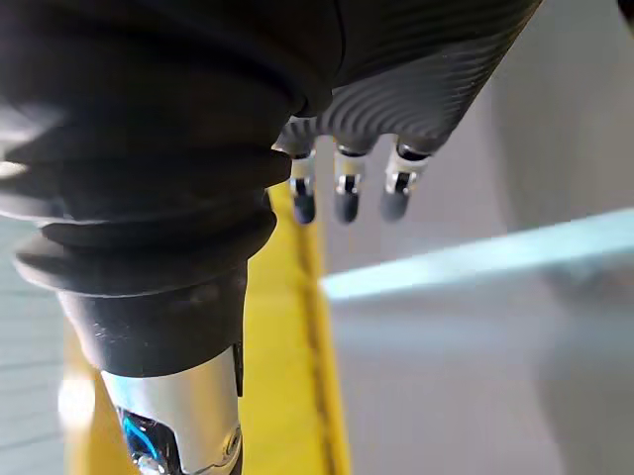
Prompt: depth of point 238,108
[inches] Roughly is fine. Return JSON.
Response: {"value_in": 2}

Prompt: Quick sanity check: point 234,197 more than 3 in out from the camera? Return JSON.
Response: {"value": false}

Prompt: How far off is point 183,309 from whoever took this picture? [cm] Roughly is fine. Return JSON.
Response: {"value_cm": 6}

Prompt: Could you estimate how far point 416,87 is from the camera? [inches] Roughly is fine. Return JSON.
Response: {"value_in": 3}

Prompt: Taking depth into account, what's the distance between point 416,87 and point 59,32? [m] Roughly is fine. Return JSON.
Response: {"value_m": 0.06}

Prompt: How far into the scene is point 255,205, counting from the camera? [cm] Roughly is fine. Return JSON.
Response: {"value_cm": 6}

